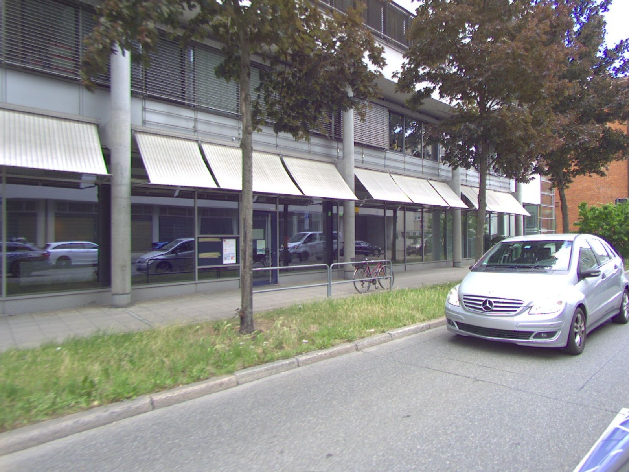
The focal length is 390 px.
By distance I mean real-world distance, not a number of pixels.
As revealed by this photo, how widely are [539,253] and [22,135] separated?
10.4 meters

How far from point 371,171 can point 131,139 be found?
8515 millimetres

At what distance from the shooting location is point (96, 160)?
31.4ft

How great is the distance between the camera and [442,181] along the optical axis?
18.2 metres

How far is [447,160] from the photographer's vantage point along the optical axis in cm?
1404

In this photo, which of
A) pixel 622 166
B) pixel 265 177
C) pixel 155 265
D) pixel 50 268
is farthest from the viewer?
pixel 622 166

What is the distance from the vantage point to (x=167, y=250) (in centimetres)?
1779

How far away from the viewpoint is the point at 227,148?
1091 centimetres

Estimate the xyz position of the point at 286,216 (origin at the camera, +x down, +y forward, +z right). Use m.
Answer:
(-0.74, 15.27, -1.10)

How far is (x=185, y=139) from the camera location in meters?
10.2

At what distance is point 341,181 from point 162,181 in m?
6.21

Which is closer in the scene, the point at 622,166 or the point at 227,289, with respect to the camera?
the point at 227,289

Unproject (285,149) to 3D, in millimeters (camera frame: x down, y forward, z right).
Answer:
(-2626, 12324, -907)

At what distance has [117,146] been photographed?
8.63 meters

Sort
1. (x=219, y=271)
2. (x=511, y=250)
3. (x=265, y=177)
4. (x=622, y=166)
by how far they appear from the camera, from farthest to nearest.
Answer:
(x=622, y=166) → (x=219, y=271) → (x=265, y=177) → (x=511, y=250)

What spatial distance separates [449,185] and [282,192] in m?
10.6

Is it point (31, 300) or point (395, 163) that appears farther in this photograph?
point (395, 163)

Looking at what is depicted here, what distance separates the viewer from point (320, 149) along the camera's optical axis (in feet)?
44.6

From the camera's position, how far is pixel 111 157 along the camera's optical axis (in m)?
8.66

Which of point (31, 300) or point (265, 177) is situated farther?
point (265, 177)

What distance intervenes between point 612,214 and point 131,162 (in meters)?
24.0

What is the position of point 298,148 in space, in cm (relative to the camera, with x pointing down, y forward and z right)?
(-280, 1293, -53)

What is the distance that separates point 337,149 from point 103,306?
29.5 ft
